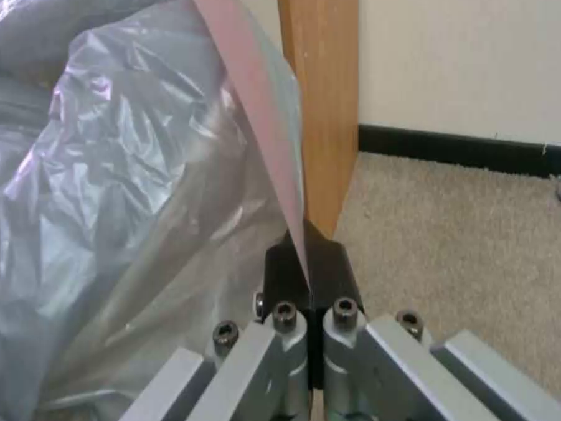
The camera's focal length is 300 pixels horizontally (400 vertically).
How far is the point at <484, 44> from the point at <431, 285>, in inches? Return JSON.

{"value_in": 13.3}

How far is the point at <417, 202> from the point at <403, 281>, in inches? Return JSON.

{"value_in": 6.2}

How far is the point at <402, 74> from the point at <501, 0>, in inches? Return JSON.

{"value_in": 7.0}

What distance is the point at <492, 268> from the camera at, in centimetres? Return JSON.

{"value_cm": 49.4}

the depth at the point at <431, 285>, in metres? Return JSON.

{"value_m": 0.495}

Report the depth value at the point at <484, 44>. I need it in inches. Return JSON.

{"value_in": 21.1}

